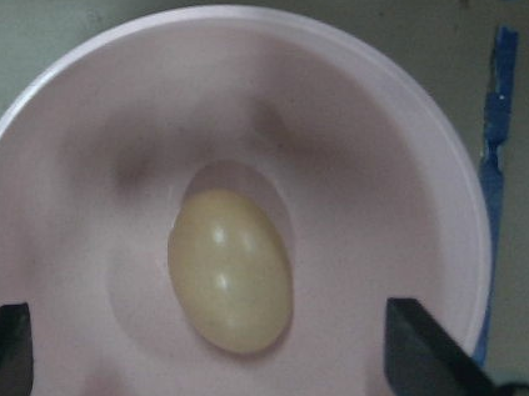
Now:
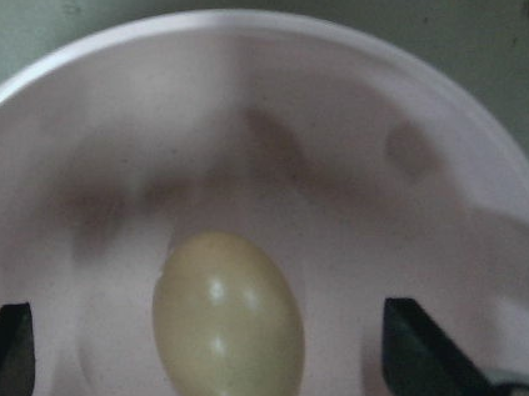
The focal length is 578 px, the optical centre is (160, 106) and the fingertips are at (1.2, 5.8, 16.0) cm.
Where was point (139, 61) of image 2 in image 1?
[149, 53]
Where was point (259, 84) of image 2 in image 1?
[247, 68]
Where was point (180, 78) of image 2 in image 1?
[183, 65]
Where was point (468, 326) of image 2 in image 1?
[421, 269]
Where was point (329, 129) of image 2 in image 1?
[303, 102]
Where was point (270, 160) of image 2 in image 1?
[259, 131]
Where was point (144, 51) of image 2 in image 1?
[153, 44]
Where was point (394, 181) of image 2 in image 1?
[359, 146]
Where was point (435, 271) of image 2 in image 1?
[395, 218]
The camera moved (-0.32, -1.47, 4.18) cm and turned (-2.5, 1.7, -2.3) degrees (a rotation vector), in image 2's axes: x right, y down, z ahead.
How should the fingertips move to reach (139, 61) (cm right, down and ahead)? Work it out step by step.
Match in image 1: (149, 53)
Lens distortion: small
With the camera's turn undone = (149, 53) rotated by (2.5, -1.7, 2.3) degrees = (134, 27)
Disparity in y = 27 - 61 = -34 px
Pixels from centre = 27 - 106 = -79 px
Depth = (focal length · move down - pixels from centre · move ahead) / disparity = (578 · (-1.47) - (-79) · 4.18) / (-34) = (-849.66 - (-330.22)) / (-34) = -519.44 / (-34) = 15.3 cm
Right of the camera = (x - centre x) · depth / focal length = (139 - 160) · 15.3 / 578 = -0.6 cm
Down from the camera = (y - centre y) · depth / focal length = (61 - 106) · 15.3 / 578 = -1.2 cm
Offset = (right, down, depth) - fingertips = (-0.6, -1.2, 15.3) - (1.2, 5.8, 16.0) = (-1.8, -7.0, -0.7) cm
Between the fingers? no
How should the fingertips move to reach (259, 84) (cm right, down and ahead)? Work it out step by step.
Match in image 1: (247, 68)
Lens distortion: small
With the camera's turn undone = (247, 68) rotated by (2.5, -1.7, 2.3) degrees = (232, 46)
Disparity in y = 46 - 84 = -38 px
Pixels from centre = 46 - 106 = -60 px
Depth = (focal length · move down - pixels from centre · move ahead) / disparity = (578 · (-1.47) - (-60) · 4.18) / (-38) = (-849.66 - (-250.8)) / (-38) = -598.86 / (-38) = 15.8 cm
Right of the camera = (x - centre x) · depth / focal length = (259 - 160) · 15.8 / 578 = 2.7 cm
Down from the camera = (y - centre y) · depth / focal length = (84 - 106) · 15.8 / 578 = -0.6 cm
Offset = (right, down, depth) - fingertips = (2.7, -0.6, 15.8) - (1.2, 5.8, 16.0) = (1.5, -6.4, -0.2) cm
Between the fingers? no
